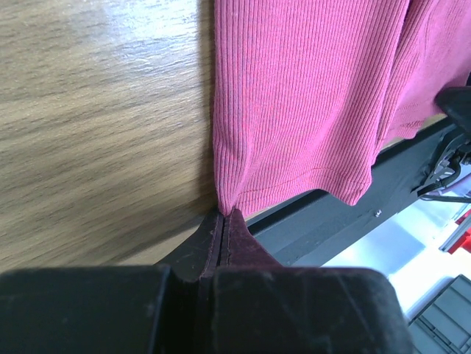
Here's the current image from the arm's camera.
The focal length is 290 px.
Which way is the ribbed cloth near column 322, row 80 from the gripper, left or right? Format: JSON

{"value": "right"}

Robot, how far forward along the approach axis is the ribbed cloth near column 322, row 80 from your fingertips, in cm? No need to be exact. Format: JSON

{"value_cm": 3}

